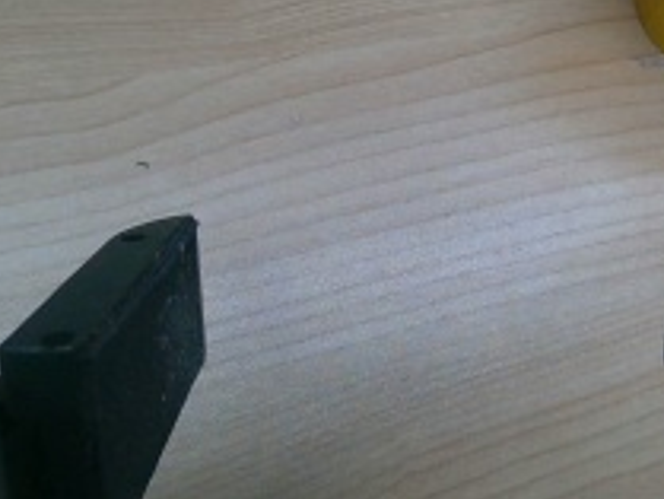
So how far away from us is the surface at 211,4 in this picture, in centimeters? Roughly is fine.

18 cm

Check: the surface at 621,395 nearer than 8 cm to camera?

no

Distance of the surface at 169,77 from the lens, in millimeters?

170 mm

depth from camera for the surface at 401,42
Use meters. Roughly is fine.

0.19 m

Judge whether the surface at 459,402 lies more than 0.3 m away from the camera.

no

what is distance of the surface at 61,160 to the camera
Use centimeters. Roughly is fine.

16 cm

